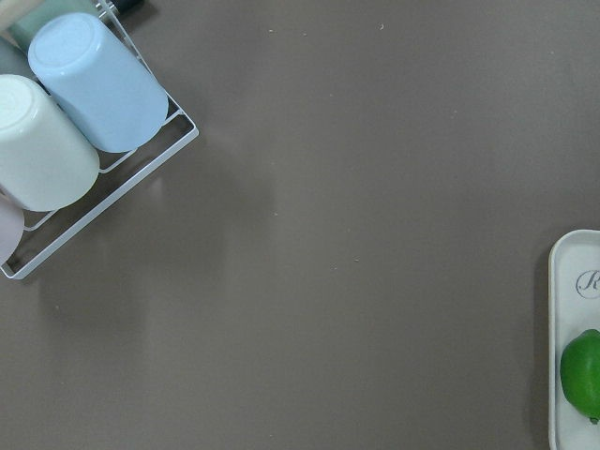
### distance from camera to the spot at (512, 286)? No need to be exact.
0.41 m

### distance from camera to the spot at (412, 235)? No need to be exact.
0.42 m

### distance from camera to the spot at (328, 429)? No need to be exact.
0.38 m

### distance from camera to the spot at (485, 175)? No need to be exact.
0.43 m

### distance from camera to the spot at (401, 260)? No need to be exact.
0.41 m

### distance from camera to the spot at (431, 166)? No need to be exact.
0.43 m

